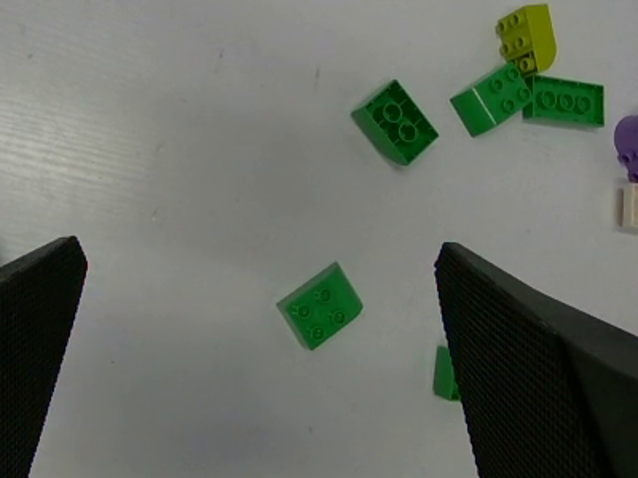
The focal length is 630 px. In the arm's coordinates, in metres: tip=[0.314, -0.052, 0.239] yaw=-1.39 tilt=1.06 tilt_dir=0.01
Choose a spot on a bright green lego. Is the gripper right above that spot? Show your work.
Bright green lego: at (388, 117)
Going straight down, the gripper lands at: (160, 261)
Gap right in the image ~ 0.139 m
Gap up in the image ~ 0.094 m
Image right, in the arm's axes = (cos(yaw), sin(yaw)) = (cos(-1.39), sin(-1.39)) = (0.180, -0.984)
Image up, in the arm's axes = (-sin(yaw), cos(yaw)) = (0.984, 0.180)
Move = gap right * image right + gap up * image up = 0.139 * (0.180, -0.984) + 0.094 * (0.984, 0.180) = (0.118, -0.120) m
Target = tip + move = (0.314, -0.052) + (0.118, -0.120) = (0.432, -0.172) m
Length of the move = sqrt(0.118**2 + (-0.120)**2) = 0.168 m
Lined up (within 0.02 m)? 0.168 >= 0.02, so no
